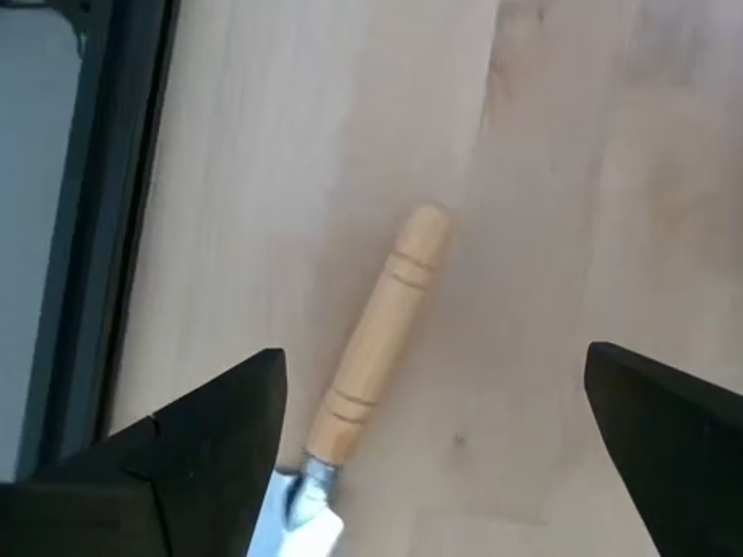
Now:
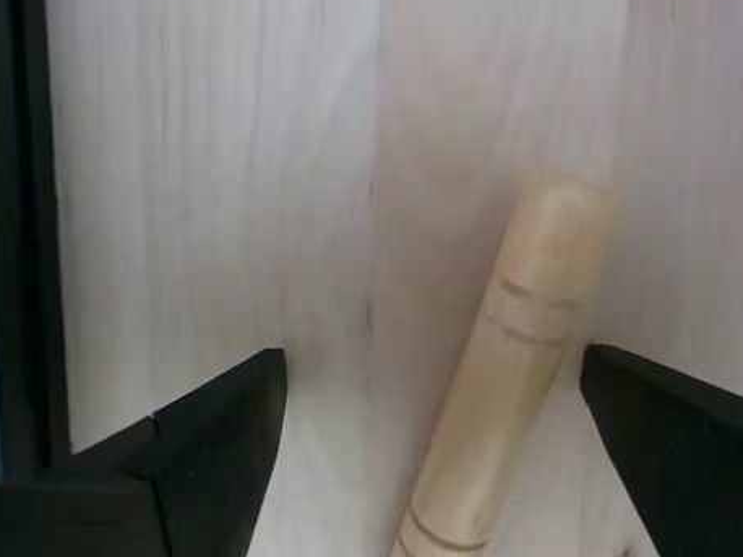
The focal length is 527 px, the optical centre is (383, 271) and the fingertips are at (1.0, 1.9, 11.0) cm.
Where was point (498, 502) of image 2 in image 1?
[387, 377]
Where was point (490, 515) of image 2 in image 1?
[379, 383]
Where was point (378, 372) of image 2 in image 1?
[320, 315]
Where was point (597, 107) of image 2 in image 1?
[458, 173]
